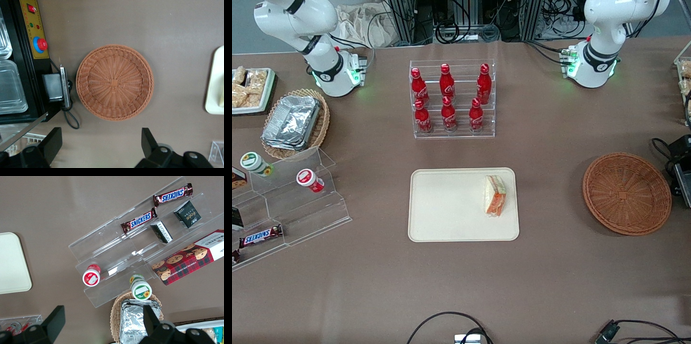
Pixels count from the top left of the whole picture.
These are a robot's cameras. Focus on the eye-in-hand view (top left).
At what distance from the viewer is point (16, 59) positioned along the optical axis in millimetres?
429

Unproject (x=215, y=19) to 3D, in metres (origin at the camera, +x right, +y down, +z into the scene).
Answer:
(0.360, -0.233, 0.475)

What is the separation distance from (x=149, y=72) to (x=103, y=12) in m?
0.281

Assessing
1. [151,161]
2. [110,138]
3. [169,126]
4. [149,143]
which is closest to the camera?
[151,161]

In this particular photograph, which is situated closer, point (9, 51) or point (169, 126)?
point (9, 51)

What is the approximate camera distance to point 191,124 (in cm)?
57.4

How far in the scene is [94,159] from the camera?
2.179 ft

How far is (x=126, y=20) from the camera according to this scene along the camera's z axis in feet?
1.646

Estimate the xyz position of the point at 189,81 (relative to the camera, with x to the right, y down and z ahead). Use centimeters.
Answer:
(30.2, -1.9, 53.2)

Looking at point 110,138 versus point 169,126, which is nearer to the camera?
point 169,126

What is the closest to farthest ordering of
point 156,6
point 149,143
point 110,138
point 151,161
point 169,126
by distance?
point 151,161 → point 149,143 → point 156,6 → point 169,126 → point 110,138

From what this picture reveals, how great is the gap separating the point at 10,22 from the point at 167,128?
68.3 centimetres

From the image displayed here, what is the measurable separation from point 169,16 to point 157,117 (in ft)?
1.309

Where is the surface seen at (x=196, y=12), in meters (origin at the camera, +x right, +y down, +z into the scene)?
(0.295, -0.258, 0.475)

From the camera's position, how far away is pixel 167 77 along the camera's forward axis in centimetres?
53.7

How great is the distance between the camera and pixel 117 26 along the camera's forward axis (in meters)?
0.509

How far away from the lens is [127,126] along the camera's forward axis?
0.604 m

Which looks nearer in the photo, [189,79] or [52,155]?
[52,155]

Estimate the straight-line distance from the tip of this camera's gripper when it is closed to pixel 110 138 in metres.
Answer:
0.500

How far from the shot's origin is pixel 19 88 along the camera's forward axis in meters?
0.479

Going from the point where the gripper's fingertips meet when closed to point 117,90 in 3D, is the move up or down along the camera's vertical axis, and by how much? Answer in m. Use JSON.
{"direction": "up", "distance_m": 0.032}

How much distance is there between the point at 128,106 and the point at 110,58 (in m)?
0.206

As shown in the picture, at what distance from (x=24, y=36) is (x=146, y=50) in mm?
413

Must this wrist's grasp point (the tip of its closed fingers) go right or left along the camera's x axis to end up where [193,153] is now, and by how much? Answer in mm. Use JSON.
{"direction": "right", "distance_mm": 69}

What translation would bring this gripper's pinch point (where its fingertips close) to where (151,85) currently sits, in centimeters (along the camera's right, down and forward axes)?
(15.2, -5.5, 32.6)

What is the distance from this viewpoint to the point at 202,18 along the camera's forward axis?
47.7 cm

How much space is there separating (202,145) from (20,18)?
0.835m
